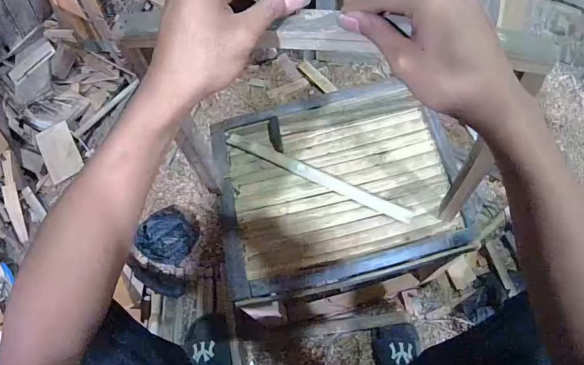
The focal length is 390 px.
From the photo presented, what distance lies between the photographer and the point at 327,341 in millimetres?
818

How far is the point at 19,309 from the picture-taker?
23.3 centimetres

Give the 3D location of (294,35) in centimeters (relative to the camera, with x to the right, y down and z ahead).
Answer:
(0.3, -11.6, 29.6)

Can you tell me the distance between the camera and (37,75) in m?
1.149

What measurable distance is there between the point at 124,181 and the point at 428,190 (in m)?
0.494

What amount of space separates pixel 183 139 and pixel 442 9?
365 millimetres

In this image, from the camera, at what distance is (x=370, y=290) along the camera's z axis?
85.4cm

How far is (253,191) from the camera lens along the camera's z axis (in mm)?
651

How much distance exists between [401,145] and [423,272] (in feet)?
1.080

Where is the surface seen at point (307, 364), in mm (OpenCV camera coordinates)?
(38, 404, 808)

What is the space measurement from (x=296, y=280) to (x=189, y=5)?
1.437 feet

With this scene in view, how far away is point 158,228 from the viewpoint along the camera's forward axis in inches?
39.54

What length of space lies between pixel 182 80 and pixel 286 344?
73.6cm

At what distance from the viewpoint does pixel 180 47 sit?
0.240 meters

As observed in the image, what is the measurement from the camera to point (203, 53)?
24.4cm

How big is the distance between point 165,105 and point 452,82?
0.613 feet

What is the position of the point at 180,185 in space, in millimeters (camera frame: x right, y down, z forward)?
(-319, 10, 1094)

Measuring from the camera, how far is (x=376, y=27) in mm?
258
